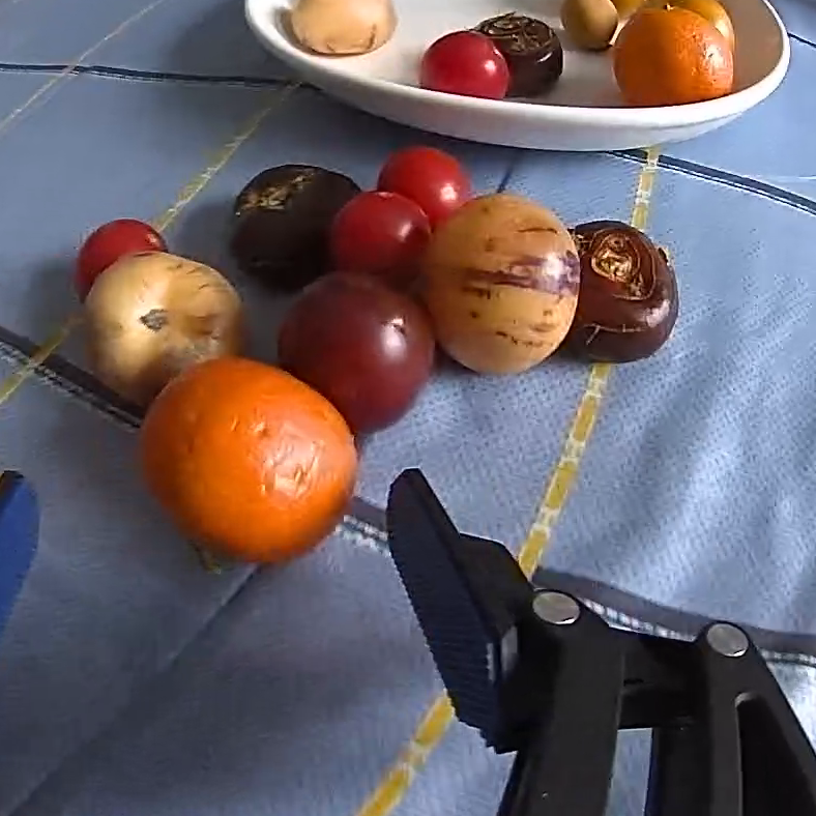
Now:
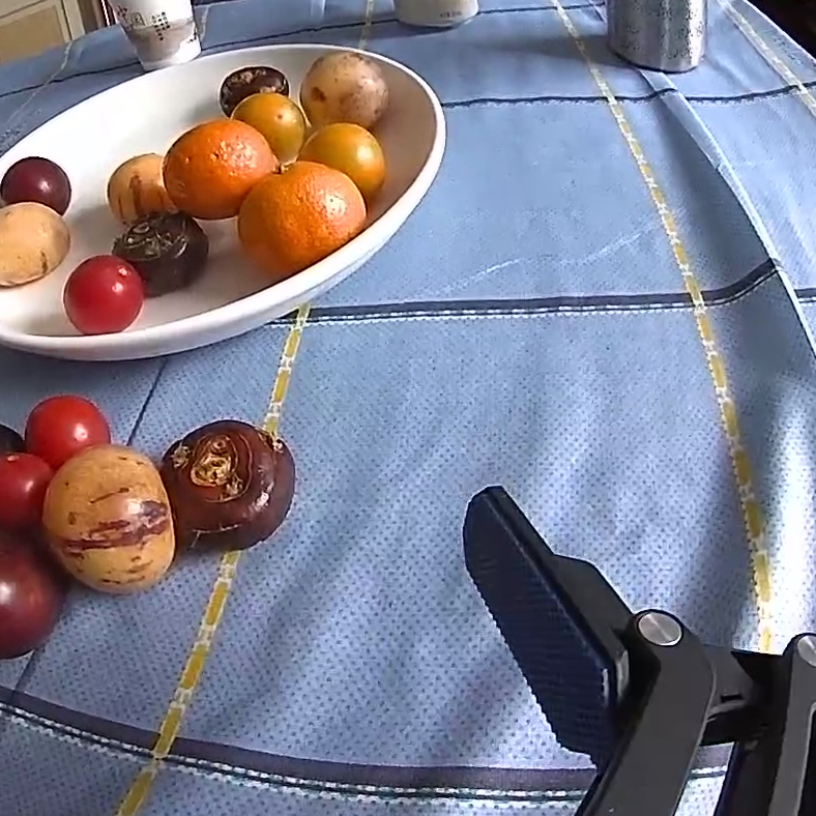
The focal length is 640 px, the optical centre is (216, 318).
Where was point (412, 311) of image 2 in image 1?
[753, 187]
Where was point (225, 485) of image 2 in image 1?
[627, 283]
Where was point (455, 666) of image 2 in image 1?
[809, 533]
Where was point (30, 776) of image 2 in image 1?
[333, 597]
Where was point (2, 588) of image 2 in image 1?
[380, 337]
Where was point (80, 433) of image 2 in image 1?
[448, 192]
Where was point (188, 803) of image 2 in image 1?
hidden
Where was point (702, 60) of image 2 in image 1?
out of view
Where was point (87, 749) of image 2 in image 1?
hidden
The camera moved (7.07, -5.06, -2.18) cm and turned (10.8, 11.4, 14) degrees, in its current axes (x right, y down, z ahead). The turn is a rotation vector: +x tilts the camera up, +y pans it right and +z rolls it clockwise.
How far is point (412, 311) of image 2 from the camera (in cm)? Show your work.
In image 1: (753, 187)
Lens distortion: too large to triangulate
Estimated depth ≈ 23.1 cm
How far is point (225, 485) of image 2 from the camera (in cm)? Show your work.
In image 1: (627, 283)
Lens distortion: too large to triangulate
Estimated depth ≈ 17.9 cm
